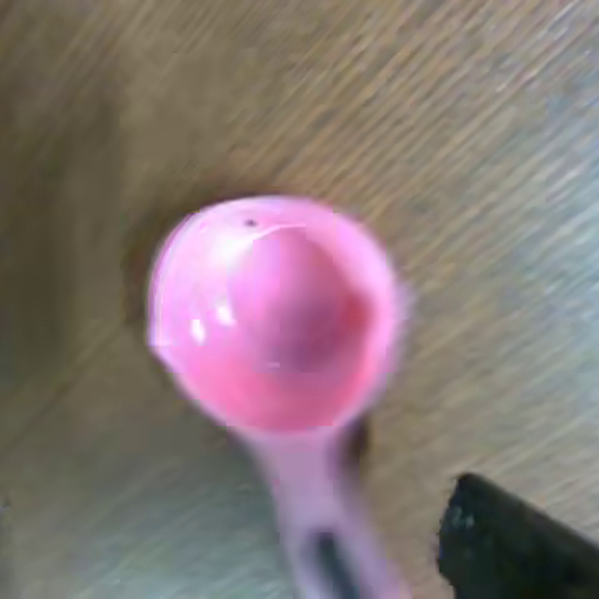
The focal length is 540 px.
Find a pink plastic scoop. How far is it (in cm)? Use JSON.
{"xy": [280, 298], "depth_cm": 11.0}
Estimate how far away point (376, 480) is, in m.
0.124
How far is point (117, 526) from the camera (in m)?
0.148
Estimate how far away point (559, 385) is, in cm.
10.9
